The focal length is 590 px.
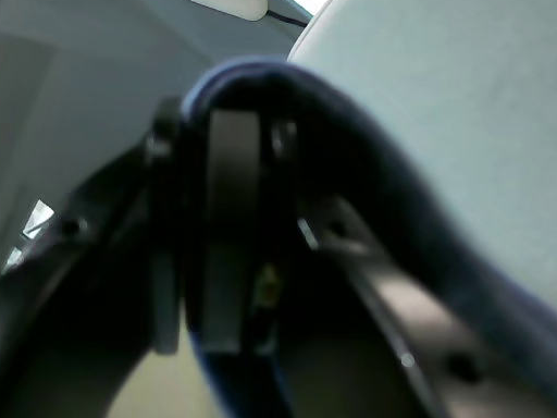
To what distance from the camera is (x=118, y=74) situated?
2.599m

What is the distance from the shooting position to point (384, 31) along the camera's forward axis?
50.6cm

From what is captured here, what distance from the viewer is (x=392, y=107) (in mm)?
538

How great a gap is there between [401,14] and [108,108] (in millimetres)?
2376

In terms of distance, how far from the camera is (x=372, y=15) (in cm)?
50.4

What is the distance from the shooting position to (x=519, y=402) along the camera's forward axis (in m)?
0.062

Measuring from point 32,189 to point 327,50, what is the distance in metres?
2.714

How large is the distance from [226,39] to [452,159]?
2096mm

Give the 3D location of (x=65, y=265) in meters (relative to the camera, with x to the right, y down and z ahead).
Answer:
(-0.028, 0.007, 0.075)

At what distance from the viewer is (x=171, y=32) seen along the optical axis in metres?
2.505

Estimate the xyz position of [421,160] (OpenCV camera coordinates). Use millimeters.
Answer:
(128, -45, 552)

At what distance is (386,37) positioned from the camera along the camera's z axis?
50.9cm

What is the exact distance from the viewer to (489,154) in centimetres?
52.7

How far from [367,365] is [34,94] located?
9.455ft

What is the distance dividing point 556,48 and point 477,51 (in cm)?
5.6

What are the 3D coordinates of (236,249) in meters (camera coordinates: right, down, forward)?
(-0.007, 0.006, 0.096)

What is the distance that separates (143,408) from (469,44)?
38.1 centimetres

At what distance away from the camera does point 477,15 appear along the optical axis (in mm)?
475
